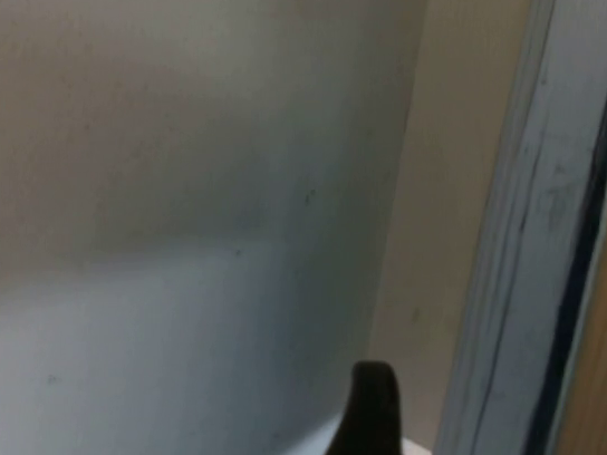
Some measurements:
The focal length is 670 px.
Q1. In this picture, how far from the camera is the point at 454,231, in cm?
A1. Maybe 18.3 centimeters.

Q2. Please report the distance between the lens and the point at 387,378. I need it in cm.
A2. Around 10.5 centimeters.

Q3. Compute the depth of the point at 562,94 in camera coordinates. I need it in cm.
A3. It's 14.2 centimeters away.

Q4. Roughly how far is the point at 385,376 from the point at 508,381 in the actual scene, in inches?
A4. It's about 2.3 inches.

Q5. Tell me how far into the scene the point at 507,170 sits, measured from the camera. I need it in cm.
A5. The depth is 14.9 centimeters.

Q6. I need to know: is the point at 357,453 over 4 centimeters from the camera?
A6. yep

